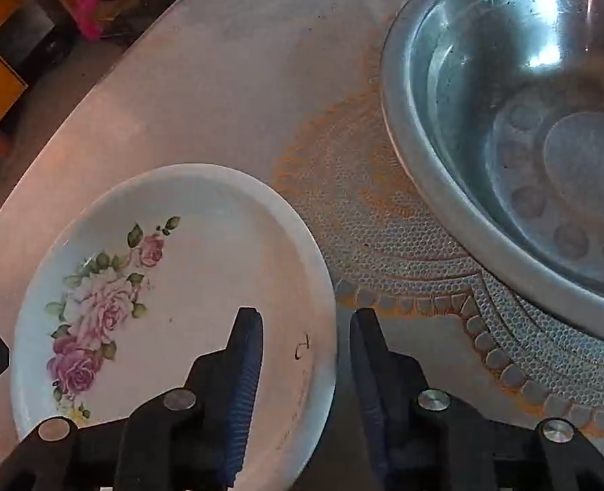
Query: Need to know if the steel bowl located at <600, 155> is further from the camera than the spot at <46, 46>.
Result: no
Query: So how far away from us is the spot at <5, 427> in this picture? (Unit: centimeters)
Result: 18.0 cm
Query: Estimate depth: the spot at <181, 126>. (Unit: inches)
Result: 9.1 in
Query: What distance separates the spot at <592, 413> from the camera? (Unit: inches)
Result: 4.3 in
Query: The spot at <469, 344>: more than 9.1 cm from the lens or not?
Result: yes
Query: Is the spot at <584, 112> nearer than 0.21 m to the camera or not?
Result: yes
